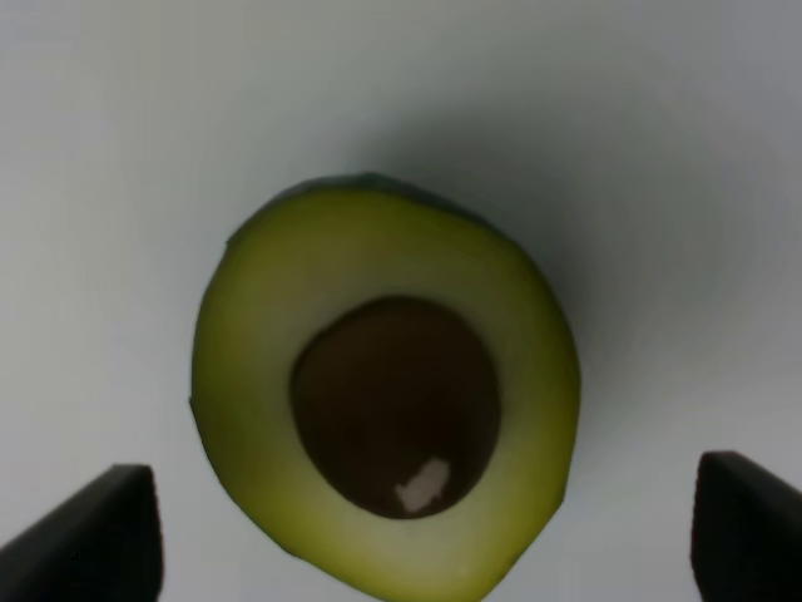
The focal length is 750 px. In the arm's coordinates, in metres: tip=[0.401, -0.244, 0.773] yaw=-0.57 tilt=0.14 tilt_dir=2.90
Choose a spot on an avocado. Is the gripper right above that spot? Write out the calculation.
Avocado: at (385, 366)
Going straight down, the gripper lands at: (429, 491)
Error right in the image ~ -0.008 m
Error up in the image ~ 0.018 m
Image right, in the arm's axes = (cos(yaw), sin(yaw)) = (cos(-0.57), sin(-0.57)) = (0.842, -0.540)
Image up, in the arm's axes = (-sin(yaw), cos(yaw)) = (0.540, 0.842)
Move = error right * image right + error up * image up = -0.008 * (0.842, -0.540) + 0.018 * (0.540, 0.842) = (0.003, 0.019) m
Target = tip + move = (0.401, -0.244) + (0.003, 0.019) = (0.404, -0.225) m
Length of the move = sqrt(0.003**2 + 0.019**2) = 0.019 m
Lined up (within 0.02 m)? 0.019 < 0.02, so yes
